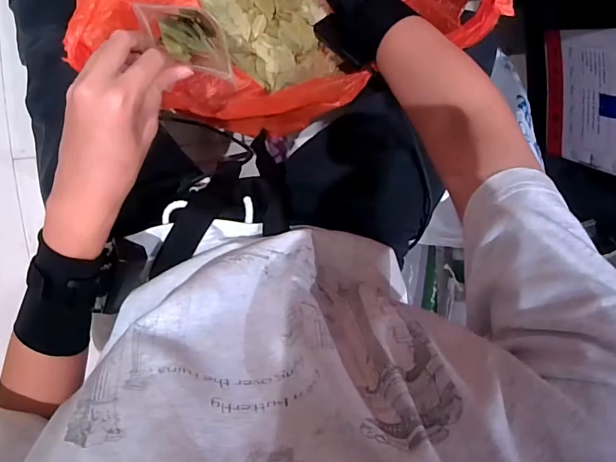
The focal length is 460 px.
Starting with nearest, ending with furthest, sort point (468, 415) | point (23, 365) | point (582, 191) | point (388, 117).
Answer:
1. point (468, 415)
2. point (23, 365)
3. point (388, 117)
4. point (582, 191)

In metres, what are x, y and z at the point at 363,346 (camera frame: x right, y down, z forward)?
(0.040, 0.078, 0.311)

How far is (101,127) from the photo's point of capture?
0.939 ft

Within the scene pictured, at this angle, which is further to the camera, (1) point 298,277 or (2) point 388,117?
(2) point 388,117

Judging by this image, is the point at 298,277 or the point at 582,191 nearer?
the point at 298,277

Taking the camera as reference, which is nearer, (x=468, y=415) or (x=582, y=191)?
(x=468, y=415)

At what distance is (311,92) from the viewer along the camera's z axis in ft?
1.717

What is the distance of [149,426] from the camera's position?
252mm

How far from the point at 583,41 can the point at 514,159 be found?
0.811 m

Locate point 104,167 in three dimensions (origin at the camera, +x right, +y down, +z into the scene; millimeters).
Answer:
(-143, -44, 302)

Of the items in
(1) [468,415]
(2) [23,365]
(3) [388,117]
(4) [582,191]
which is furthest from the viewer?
(4) [582,191]

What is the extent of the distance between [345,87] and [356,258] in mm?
212

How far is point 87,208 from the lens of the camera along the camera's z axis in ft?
1.024

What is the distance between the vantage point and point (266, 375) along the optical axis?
31.2 cm

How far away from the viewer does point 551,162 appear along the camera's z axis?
1091 millimetres

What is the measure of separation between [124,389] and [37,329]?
0.116 meters

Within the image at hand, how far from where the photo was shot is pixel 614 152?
83.8 centimetres

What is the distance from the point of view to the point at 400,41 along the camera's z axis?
38.5cm

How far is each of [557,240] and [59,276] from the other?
0.351m

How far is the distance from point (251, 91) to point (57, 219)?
1.085 ft

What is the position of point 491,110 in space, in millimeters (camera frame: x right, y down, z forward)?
(148, -89, 335)

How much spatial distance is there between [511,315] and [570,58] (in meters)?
0.932

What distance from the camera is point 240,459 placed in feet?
0.816
